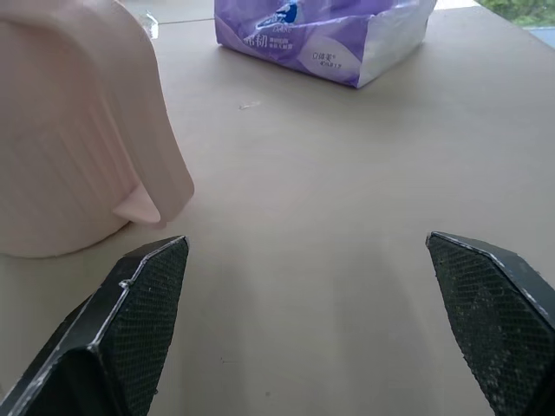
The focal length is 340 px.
How far back from the lens is the spot at pixel 53,15? Don't use digits. -> Eight centimetres.
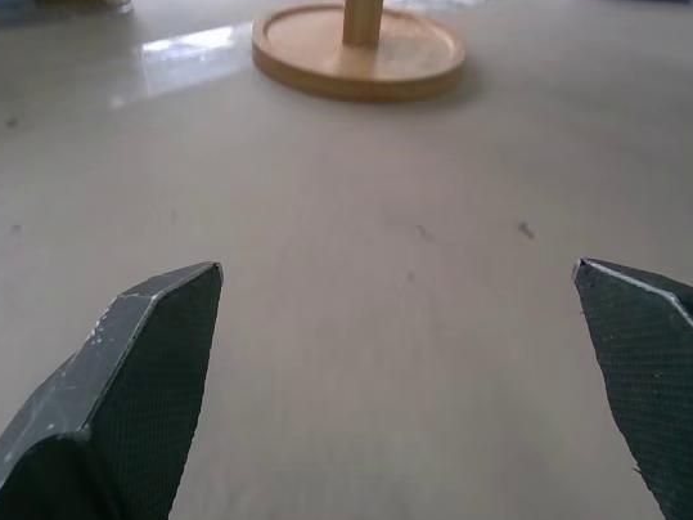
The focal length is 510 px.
How far back from the lens is the spot at pixel 187,213? Don't use digits. -> Nineteen centimetres.
